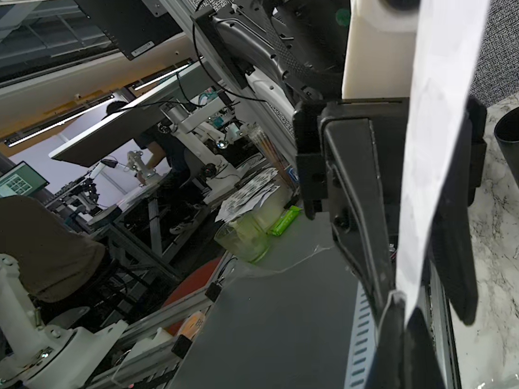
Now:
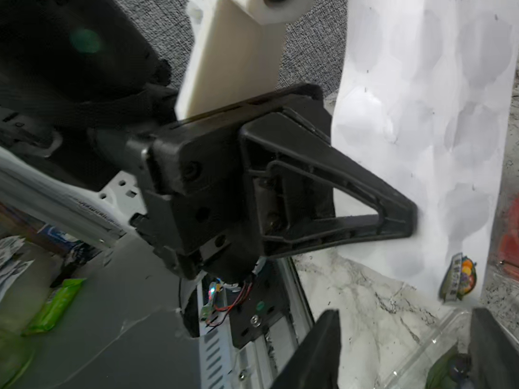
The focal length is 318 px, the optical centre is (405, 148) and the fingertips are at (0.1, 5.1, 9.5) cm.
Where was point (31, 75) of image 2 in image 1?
[308, 40]
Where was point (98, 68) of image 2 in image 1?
[341, 39]
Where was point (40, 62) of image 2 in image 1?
[314, 32]
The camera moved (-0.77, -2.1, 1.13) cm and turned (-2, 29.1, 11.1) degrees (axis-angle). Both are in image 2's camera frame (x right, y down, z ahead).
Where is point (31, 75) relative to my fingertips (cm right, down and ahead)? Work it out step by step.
In image 1: (308, 40)
Lens distortion: small, but non-square pixels can throw off triangulation
Estimated depth ≈ 13.5 cm
Right of the camera ≈ -16.0 cm
Down from the camera ≈ -2.9 cm
Offset = (right, down, depth) - fingertips = (-16.0, -2.9, 13.5) - (0.1, 5.1, 9.5) = (-16.1, -8.0, 4.0) cm
Between the fingers? no
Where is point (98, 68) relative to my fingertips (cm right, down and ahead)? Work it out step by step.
In image 1: (341, 39)
Lens distortion: small, but non-square pixels can throw off triangulation
Estimated depth ≈ 14.9 cm
Right of the camera ≈ -14.4 cm
Down from the camera ≈ -3.5 cm
Offset = (right, down, depth) - fingertips = (-14.4, -3.5, 14.9) - (0.1, 5.1, 9.5) = (-14.5, -8.6, 5.4) cm
Between the fingers? no
